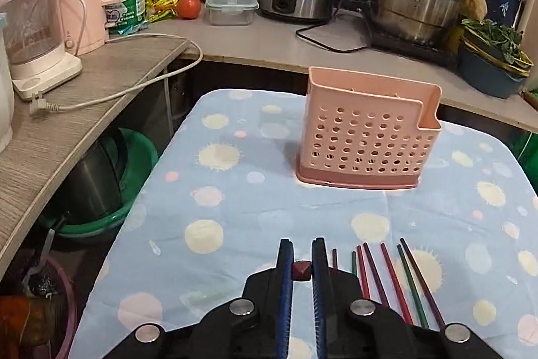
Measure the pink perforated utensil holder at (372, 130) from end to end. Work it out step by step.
True span ≈ 15.8 cm
Opposite edges: (363, 188), (378, 75)
Apparent span = √((378 - 363)² + (188 - 75)²) = 114 px
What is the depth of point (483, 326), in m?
0.278
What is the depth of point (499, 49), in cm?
63.1
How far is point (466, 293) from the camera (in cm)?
31.3
